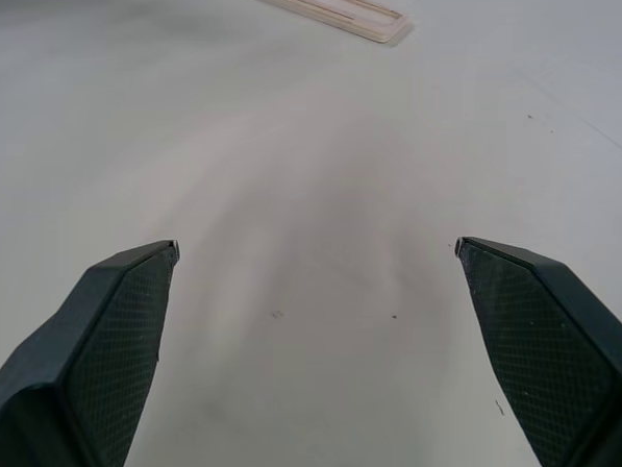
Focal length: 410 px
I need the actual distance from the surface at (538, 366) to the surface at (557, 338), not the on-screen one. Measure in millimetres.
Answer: 8 millimetres.
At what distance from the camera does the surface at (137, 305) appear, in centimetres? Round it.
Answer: 8 centimetres.
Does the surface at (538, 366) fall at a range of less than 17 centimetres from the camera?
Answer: Yes.
